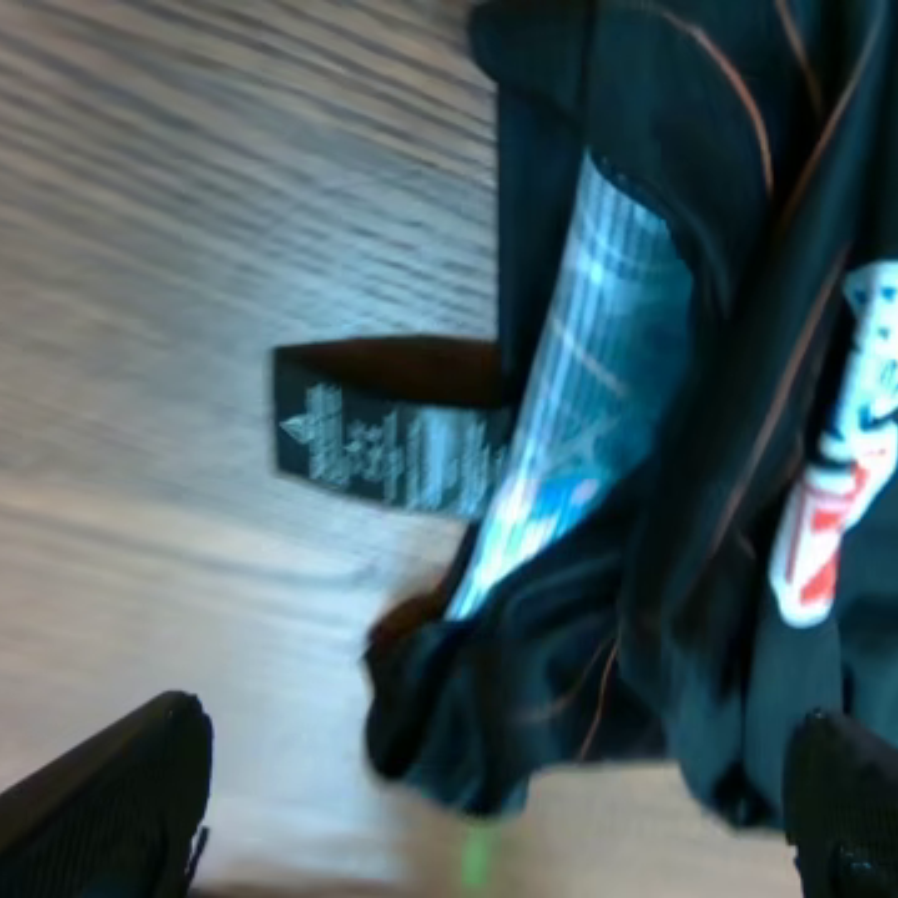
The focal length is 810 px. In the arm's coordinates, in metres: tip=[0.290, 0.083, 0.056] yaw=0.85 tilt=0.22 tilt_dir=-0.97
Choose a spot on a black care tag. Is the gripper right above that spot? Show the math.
Black care tag: at (410, 452)
Going straight down, the gripper lands at: (519, 431)
Error right in the image ≈ -0.020 m
Error up in the image ≈ -0.007 m
Image right, in the arm's axes = (cos(yaw), sin(yaw)) = (cos(0.85), sin(0.85)) = (0.660, 0.751)
Image up, in the arm's axes = (-sin(yaw), cos(yaw)) = (-0.751, 0.660)
Move = error right * image right + error up * image up = -0.020 * (0.660, 0.751) + (-0.007) * (-0.751, 0.660) = (-0.008, -0.020) m
Target = tip + move = (0.290, 0.083) + (-0.008, -0.020) = (0.282, 0.063) m
Distance to move = sqrt((-0.008)^2 + (-0.020)^2) = 0.022 m
Lined up (within 0.02 m)? 0.022 >= 0.02, so no
